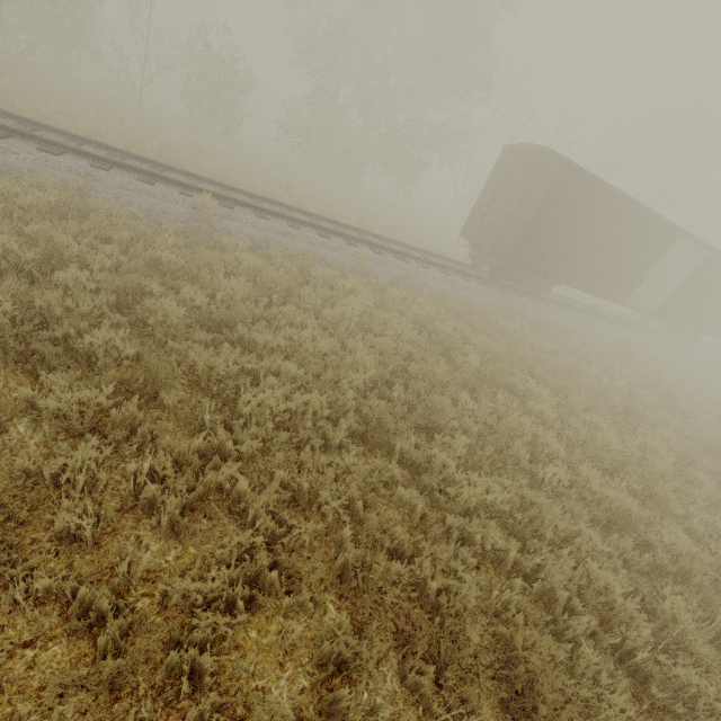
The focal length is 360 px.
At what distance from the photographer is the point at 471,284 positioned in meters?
14.0

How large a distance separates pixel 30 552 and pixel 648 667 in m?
5.89

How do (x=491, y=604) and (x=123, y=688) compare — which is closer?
(x=123, y=688)

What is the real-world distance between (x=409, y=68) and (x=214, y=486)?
33.0 meters

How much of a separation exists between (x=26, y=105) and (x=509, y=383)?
17.8m

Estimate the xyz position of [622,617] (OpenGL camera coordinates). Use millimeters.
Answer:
(2952, -2901, -4062)

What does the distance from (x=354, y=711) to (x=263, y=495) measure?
1800 mm

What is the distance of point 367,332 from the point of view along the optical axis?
25.0 ft

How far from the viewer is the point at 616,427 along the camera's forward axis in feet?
25.7

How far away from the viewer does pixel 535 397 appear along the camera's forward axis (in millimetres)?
7906

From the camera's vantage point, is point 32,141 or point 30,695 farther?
point 32,141

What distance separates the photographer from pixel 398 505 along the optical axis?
14.9 feet

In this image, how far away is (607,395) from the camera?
9.43m

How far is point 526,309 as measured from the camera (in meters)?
14.7

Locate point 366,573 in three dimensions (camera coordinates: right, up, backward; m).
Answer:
(0.06, -1.94, -3.28)

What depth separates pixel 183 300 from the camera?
622 cm

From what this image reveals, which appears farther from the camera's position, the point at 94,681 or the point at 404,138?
the point at 404,138

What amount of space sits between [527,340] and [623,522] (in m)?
6.80

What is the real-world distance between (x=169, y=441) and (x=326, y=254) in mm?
8053

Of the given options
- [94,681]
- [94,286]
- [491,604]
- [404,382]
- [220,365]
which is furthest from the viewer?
[404,382]

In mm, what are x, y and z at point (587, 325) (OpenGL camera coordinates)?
(10557, 1650, -16766)

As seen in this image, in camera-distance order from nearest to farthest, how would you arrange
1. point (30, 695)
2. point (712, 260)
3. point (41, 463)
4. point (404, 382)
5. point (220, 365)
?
point (30, 695), point (41, 463), point (220, 365), point (404, 382), point (712, 260)

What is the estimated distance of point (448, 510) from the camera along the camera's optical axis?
4824mm
